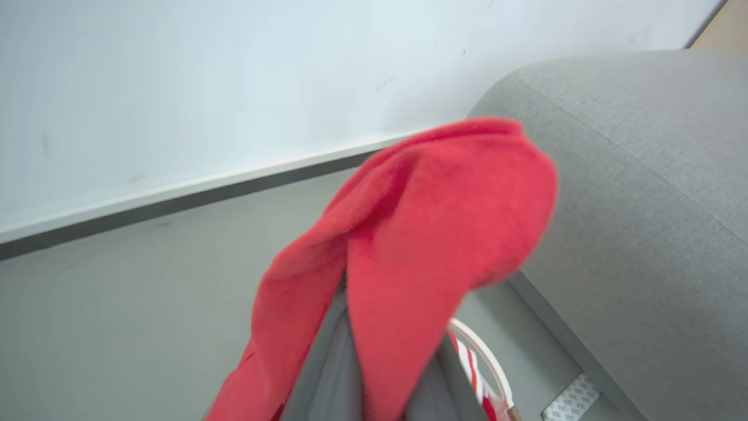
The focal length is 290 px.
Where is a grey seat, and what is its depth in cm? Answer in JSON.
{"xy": [632, 279], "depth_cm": 31.3}
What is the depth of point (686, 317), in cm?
27.6
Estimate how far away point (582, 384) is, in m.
0.455
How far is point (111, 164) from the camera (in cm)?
44.8
